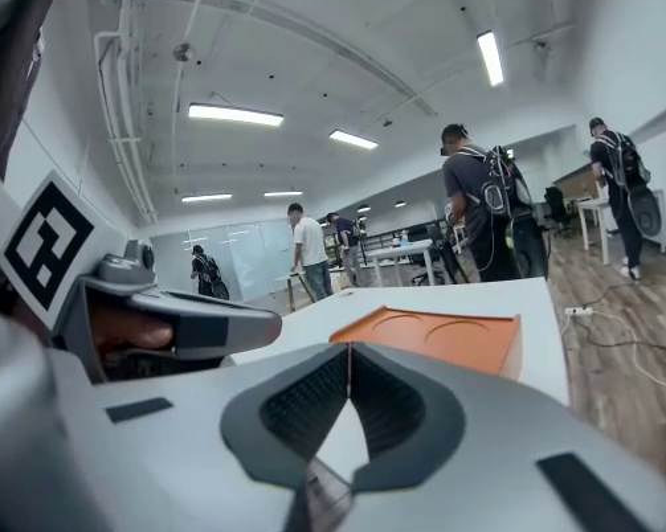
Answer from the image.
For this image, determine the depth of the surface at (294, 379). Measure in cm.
~7.1 centimeters.
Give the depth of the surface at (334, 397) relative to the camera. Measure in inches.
~3.7 inches.
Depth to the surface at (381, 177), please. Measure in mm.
~4605 millimeters.
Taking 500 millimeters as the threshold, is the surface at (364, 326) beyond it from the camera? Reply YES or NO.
NO.
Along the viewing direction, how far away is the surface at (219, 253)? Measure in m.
~5.027 meters.
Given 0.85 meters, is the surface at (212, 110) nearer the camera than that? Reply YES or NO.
NO.
